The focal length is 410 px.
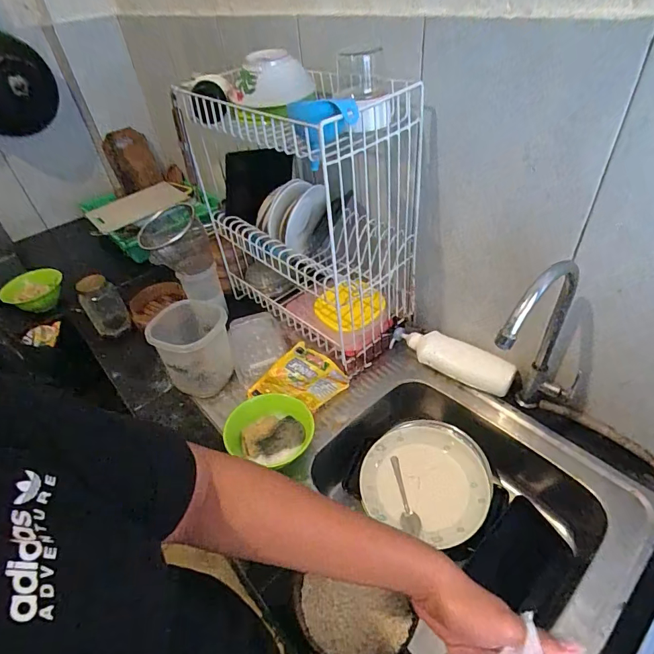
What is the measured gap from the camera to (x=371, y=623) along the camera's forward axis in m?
0.526

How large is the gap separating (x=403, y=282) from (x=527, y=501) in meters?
0.466

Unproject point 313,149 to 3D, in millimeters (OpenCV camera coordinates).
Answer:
(-19, -255, 591)

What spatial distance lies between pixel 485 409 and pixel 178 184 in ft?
4.083

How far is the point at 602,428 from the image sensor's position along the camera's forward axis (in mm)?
697

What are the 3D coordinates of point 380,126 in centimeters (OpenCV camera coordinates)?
(7.8, -29.4, 60.2)

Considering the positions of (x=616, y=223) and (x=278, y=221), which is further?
(x=278, y=221)

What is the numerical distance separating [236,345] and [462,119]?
59.9cm

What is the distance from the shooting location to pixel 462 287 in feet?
2.585

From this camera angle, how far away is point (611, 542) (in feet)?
1.929

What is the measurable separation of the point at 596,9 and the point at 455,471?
0.685 meters

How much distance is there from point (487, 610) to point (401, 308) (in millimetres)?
626

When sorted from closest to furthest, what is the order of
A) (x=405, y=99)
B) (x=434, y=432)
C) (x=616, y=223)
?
(x=616, y=223) → (x=405, y=99) → (x=434, y=432)

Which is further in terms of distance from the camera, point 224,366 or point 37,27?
point 37,27

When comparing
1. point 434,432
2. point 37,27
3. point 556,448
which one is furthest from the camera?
point 37,27

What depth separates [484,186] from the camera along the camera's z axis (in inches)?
26.55

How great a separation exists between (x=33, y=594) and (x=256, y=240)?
0.737m

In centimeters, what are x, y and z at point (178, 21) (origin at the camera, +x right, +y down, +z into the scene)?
(-42.1, -86.4, 116.2)

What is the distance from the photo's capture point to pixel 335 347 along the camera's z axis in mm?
868

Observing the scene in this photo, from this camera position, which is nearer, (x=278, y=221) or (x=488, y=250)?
(x=488, y=250)

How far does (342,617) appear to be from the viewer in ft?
1.747

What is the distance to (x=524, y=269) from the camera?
2.199 ft

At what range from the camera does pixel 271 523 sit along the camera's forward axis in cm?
37.0
